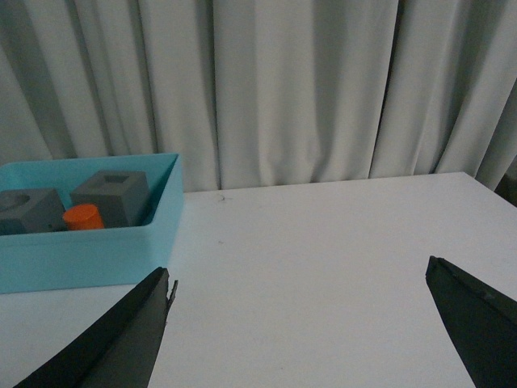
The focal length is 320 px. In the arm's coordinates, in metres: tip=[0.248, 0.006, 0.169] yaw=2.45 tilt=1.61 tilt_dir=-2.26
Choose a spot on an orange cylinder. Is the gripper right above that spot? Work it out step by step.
Orange cylinder: at (81, 217)
Spot straight below the gripper: below the picture
Gap right in the picture ≈ -0.270 m
Gap up in the picture ≈ 0.317 m
Picture right, in the arm's axes = (cos(yaw), sin(yaw)) = (cos(2.45), sin(2.45)) = (-0.770, 0.638)
Picture up, in the arm's axes = (-sin(yaw), cos(yaw)) = (-0.638, -0.770)
Move = gap right × picture right + gap up × picture up = -0.270 × (-0.770, 0.638) + 0.317 × (-0.638, -0.770) = (0.006, -0.416) m
Target = tip + move = (0.248, 0.006) + (0.006, -0.416) = (0.254, -0.410) m
Distance to move = √(0.006² + (-0.416)²) = 0.416 m
Lined up (within 0.02 m)? 0.416 ≥ 0.02, so no
